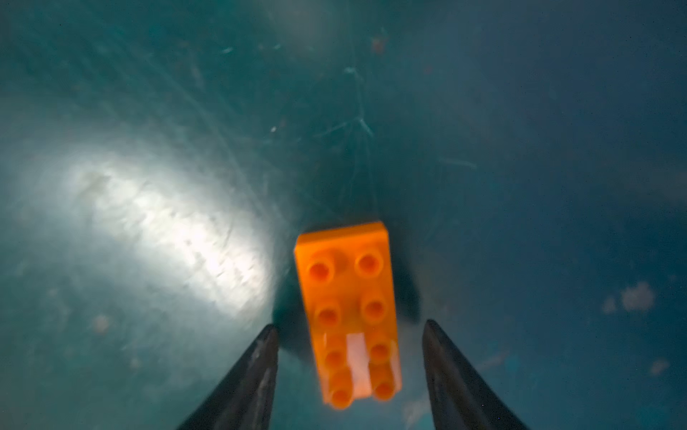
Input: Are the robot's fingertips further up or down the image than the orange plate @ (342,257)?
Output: In the image, the robot's fingertips appear further down.
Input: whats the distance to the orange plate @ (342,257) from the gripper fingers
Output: The gap is 3.4 cm.
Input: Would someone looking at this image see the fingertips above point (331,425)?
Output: Yes.
